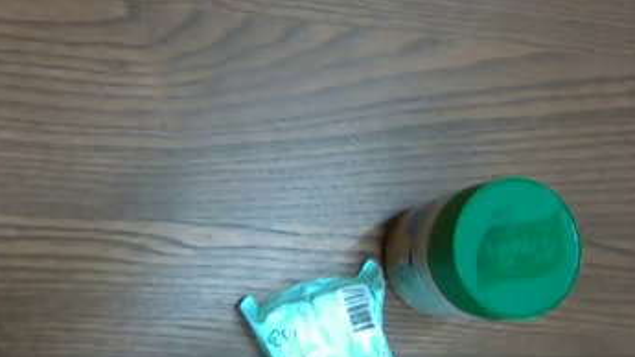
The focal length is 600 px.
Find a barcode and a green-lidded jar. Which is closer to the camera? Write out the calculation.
Barcode: at (357, 310), depth ≈ 31.8 cm
Green-lidded jar: at (484, 245), depth ≈ 26.7 cm
Depths: 26.7 < 31.8
Closer to the camera: green-lidded jar
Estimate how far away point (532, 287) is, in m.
0.268
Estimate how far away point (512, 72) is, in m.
0.371
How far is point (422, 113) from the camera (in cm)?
35.8
